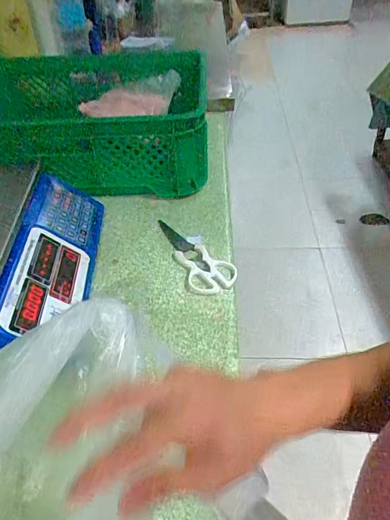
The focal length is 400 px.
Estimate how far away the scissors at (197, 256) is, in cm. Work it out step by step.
Opposite edges: (158, 220), (234, 284)
Physical span across the line of sight ≈ 16.0 cm
Span in the image = √((234 - 158)² + (284 - 220)²) = 99 px
Depth = focal length · physical span / span in the image = 400 · 16.0 / 99 = 64.6 cm
